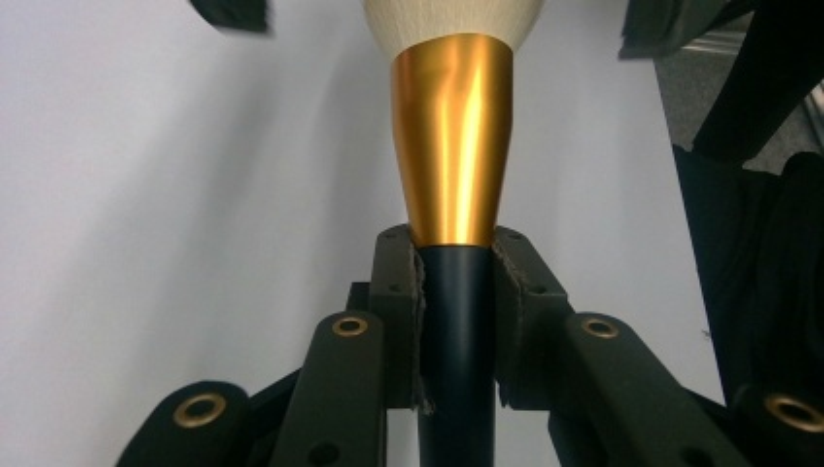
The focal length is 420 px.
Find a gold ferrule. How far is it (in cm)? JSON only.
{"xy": [449, 71], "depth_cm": 7.7}
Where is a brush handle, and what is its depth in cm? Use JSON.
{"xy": [455, 413], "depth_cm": 7.7}
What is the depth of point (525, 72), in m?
0.21
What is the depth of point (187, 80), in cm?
21.0
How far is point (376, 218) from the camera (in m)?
0.17
